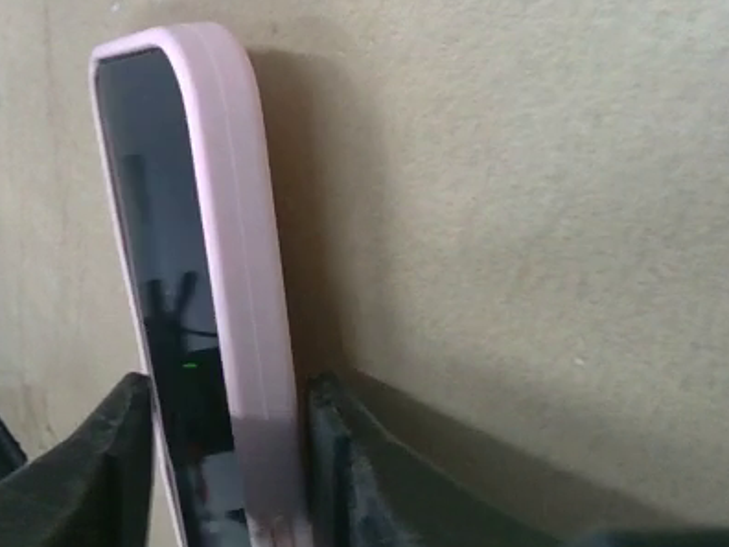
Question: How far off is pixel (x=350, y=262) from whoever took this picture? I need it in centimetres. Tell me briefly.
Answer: 14.3 cm.

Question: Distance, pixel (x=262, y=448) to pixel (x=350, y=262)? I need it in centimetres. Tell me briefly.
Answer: Straight line: 3.6 cm.

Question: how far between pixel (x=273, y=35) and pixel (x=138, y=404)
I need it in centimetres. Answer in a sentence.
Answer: The distance is about 6.8 cm.

